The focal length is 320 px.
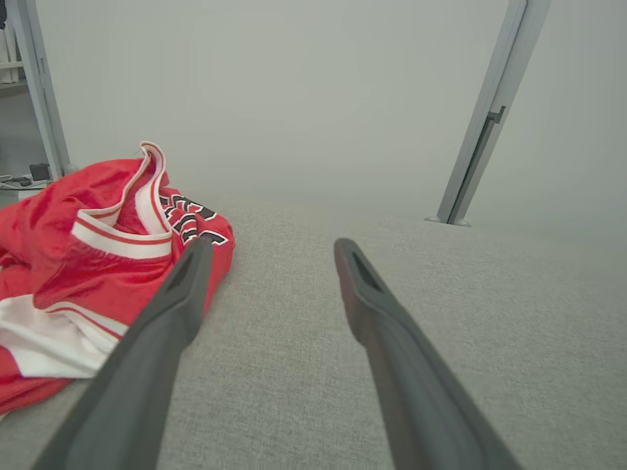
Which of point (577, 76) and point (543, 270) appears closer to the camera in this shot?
point (543, 270)

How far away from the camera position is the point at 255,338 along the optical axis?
258 mm

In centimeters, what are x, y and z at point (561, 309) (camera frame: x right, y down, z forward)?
(24.4, 7.4, 33.3)

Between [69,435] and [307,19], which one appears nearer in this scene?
[69,435]

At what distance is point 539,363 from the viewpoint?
26.9 centimetres

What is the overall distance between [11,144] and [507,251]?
2163mm

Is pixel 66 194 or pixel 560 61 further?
pixel 560 61

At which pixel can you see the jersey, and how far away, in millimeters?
(64, 274), 200 millimeters

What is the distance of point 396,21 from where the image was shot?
23.84 inches

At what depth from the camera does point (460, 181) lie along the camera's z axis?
76.0cm

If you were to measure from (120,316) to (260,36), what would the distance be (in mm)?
636

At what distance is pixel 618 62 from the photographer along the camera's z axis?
0.603 m

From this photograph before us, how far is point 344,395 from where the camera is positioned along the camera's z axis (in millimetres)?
229

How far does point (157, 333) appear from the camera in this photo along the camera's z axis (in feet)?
0.227

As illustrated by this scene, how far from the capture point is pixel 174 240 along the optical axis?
27.2 centimetres

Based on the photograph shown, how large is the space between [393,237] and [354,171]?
37.6 cm

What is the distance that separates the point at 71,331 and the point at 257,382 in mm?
134

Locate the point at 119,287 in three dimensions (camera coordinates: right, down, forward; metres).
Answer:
(-0.134, 0.037, 0.209)
